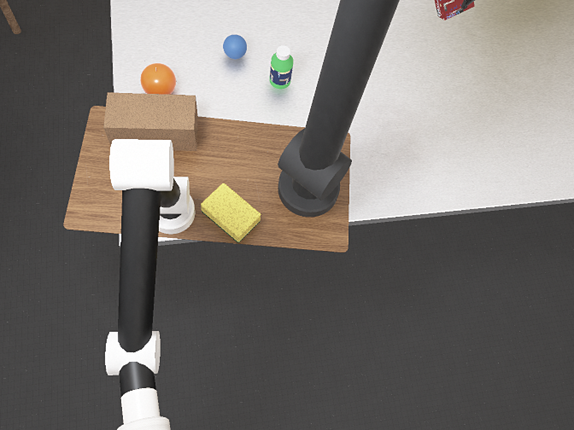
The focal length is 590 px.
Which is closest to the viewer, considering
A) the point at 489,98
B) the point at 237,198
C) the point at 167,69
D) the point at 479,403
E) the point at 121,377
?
the point at 121,377

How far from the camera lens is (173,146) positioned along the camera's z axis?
1.29 metres

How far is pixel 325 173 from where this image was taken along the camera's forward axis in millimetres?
1131

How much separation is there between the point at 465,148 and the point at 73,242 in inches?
47.98

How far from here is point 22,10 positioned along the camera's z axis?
86.87 inches

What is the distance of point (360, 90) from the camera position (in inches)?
36.63

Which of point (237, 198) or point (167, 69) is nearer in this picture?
point (237, 198)

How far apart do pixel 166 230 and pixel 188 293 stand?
2.165 ft

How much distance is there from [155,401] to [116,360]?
0.304ft

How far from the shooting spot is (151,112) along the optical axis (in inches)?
48.83

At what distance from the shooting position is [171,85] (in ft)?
4.34

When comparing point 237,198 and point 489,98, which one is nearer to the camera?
point 237,198

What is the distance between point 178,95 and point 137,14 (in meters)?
0.33

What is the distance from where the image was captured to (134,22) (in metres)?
1.44

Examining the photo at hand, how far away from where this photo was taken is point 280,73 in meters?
1.35

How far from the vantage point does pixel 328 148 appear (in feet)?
3.51

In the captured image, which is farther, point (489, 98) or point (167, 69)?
point (489, 98)

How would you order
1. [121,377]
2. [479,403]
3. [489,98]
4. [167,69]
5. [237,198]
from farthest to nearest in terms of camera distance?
1. [479,403]
2. [489,98]
3. [167,69]
4. [237,198]
5. [121,377]

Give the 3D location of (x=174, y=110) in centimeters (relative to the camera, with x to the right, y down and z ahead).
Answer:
(-23.5, -22.0, 124.7)

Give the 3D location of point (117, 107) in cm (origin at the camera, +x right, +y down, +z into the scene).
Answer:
(-35.1, -22.4, 123.8)

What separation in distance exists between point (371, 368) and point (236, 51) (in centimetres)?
101.6

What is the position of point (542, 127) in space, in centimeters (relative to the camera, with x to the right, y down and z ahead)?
(63.0, -21.6, 142.2)

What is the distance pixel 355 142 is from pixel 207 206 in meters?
0.38
